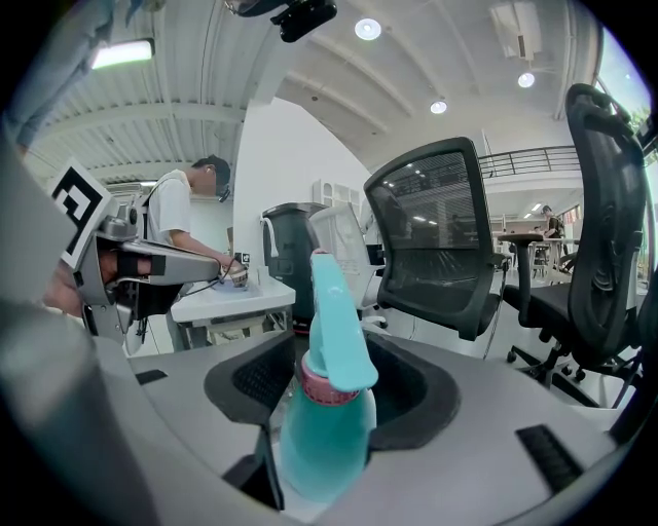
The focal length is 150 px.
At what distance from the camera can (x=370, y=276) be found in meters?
0.768

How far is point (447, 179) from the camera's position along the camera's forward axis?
364 mm

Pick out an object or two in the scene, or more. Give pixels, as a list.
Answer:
- bottle [325, 411]

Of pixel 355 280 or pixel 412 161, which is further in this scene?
pixel 355 280

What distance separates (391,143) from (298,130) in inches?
175.66

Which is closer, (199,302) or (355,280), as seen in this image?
(199,302)

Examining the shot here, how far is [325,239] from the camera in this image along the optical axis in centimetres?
101.5

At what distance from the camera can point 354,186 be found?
10.285 ft

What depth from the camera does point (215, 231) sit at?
335.7cm

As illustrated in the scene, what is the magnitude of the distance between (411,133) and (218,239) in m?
7.016

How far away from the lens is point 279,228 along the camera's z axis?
1.203m

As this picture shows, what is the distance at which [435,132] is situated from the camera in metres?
3.671

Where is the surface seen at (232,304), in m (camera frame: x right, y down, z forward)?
(-0.364, 0.166, 0.516)

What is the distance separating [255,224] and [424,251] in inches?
55.72

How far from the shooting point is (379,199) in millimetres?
626

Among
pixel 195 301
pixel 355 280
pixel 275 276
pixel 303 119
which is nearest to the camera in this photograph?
pixel 195 301

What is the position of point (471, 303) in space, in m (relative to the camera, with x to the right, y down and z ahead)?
(0.433, 0.133, 0.374)

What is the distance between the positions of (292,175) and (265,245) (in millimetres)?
1514
